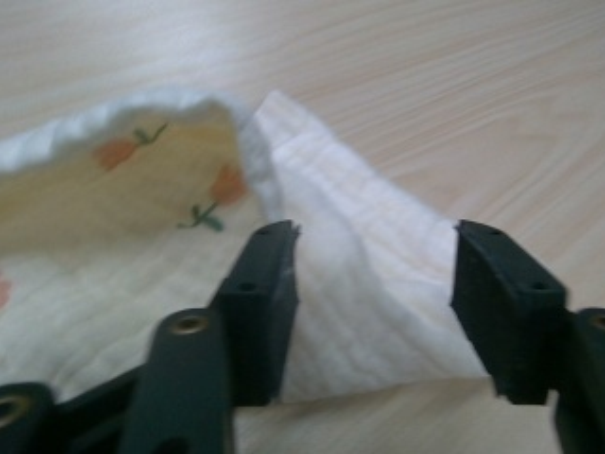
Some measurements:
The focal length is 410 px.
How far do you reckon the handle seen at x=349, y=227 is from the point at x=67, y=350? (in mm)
not visible

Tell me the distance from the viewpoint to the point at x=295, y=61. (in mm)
223 mm

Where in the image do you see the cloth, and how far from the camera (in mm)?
x=352, y=284, 135 mm

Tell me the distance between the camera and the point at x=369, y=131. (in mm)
202 mm

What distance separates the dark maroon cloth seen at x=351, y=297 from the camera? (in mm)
not found

